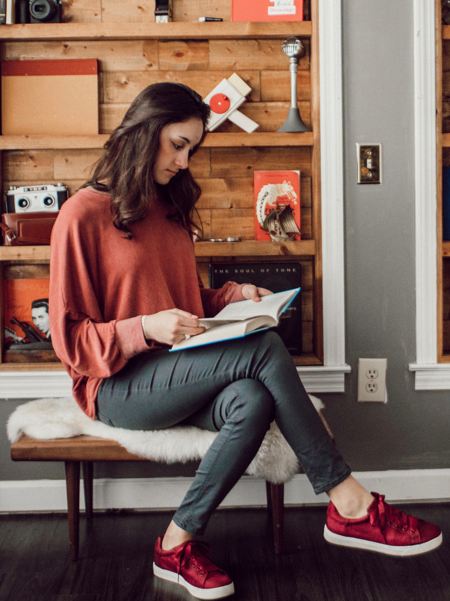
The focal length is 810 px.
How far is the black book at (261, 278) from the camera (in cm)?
264.6
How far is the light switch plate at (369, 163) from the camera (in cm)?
256.8
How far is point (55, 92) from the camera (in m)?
2.576
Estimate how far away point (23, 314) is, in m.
2.648
